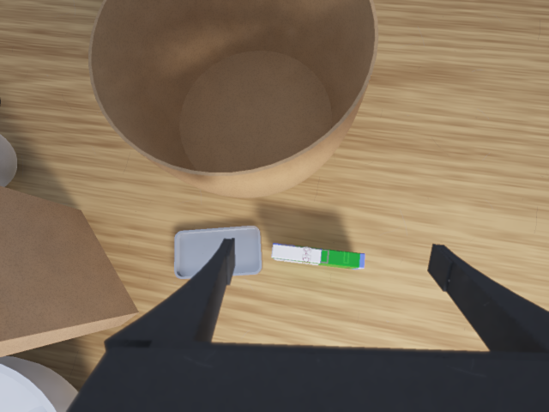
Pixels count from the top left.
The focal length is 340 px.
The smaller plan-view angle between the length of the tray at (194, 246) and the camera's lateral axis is 3°.
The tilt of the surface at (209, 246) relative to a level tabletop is 0°.
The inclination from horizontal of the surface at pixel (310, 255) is 0°.
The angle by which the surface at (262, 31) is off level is 74°.
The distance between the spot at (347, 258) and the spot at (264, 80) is 8 inches.
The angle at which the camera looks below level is 77°.
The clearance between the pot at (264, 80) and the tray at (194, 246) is 1 inch.
